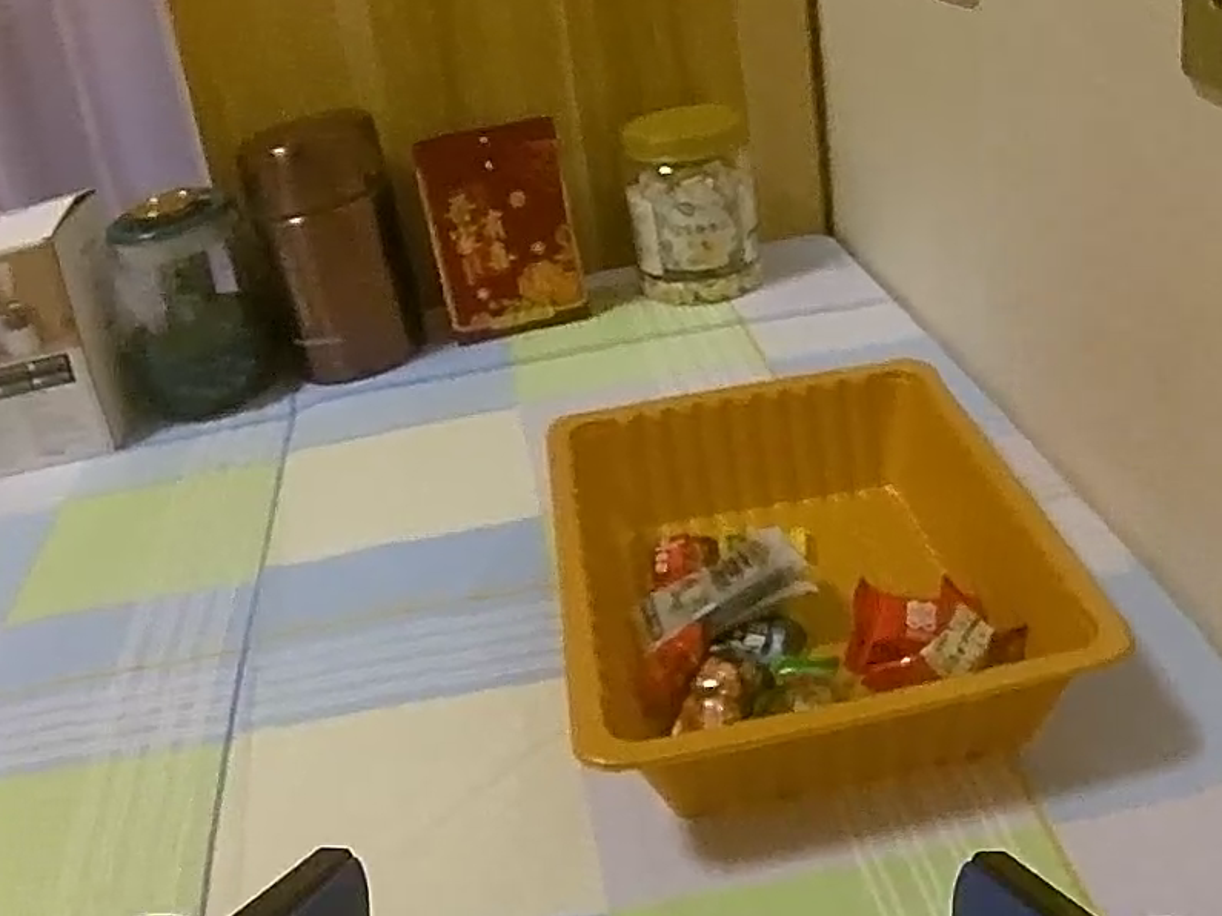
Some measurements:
1. Can you tell me if the orange plastic tray at pixel <873, 463> is too wide for a gripper that opens to 10 in?
No
2. Determine if the white carton box at pixel <11, 295> sits right or left of the orange plastic tray at pixel <873, 463> in the picture.
Left
3. Direction in the image for moving the white carton box at pixel <11, 295> to the orange plastic tray at pixel <873, 463>? Answer up or down.
Down
